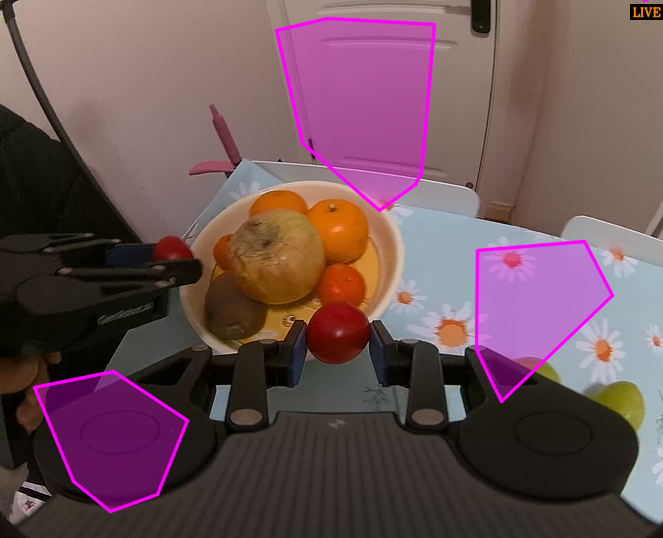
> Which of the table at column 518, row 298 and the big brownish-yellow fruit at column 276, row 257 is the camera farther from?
the table
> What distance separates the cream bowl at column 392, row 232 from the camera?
10.4 inches
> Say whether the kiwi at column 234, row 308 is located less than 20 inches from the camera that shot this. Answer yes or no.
yes
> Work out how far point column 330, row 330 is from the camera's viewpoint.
5.2 inches
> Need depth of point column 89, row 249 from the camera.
6.4 inches
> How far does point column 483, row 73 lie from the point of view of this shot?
32.9 inches
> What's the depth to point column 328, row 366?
9.0 inches
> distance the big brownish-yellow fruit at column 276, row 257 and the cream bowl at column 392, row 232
4.3 inches
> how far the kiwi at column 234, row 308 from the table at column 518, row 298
9.5 inches
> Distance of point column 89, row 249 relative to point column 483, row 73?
45.0 inches
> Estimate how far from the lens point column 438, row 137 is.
43.7 inches
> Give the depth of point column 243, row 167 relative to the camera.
13.4 inches
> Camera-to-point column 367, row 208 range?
11.6 inches
